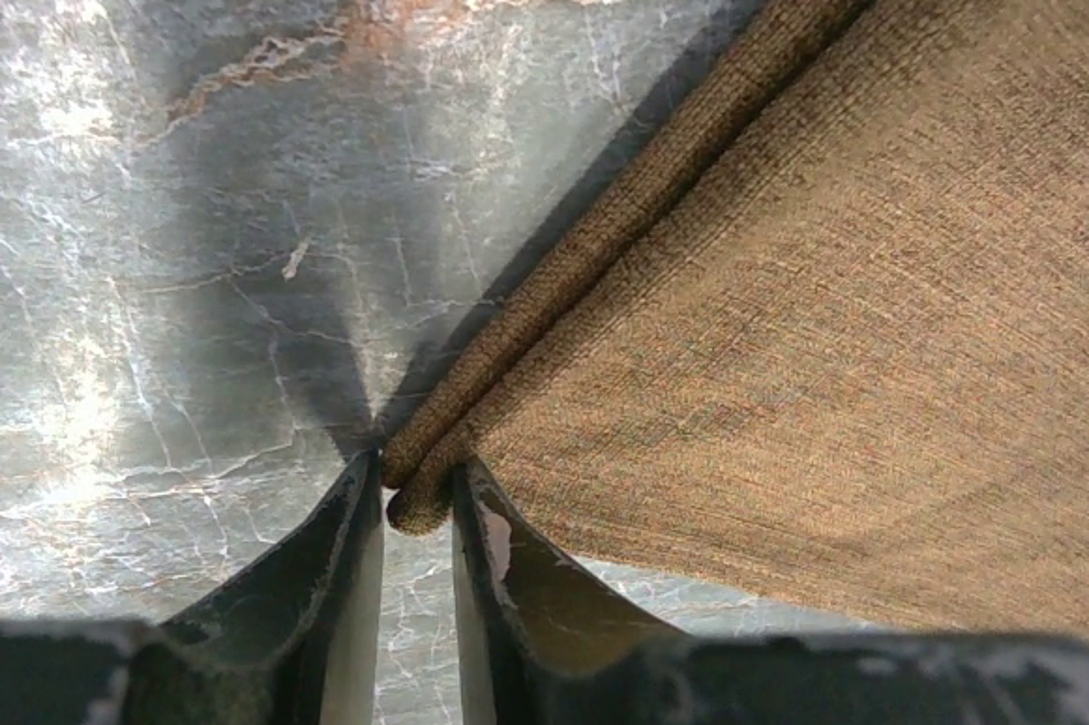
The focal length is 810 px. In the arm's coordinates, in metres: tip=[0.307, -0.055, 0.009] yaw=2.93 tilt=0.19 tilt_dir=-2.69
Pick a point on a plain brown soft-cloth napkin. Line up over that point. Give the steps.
Plain brown soft-cloth napkin: at (829, 390)
Going straight down, the gripper lands at: (414, 470)
Offset right in the picture: about 0.078 m
Offset up in the picture: about 0.009 m
Picture right, in the arm's axes = (cos(yaw), sin(yaw)) = (cos(2.93), sin(2.93)) = (-0.978, 0.210)
Picture up, in the arm's axes = (-sin(yaw), cos(yaw)) = (-0.210, -0.978)
Move = offset right * picture right + offset up * picture up = 0.078 * (-0.978, 0.210) + 0.009 * (-0.210, -0.978) = (-0.078, 0.008) m
Goal = tip + move = (0.307, -0.055) + (-0.078, 0.008) = (0.229, -0.047) m
Length of the move = sqrt((-0.078)^2 + 0.008^2) = 0.078 m
Lined up already (within 0.02 m)? 0.078 >= 0.02, so no
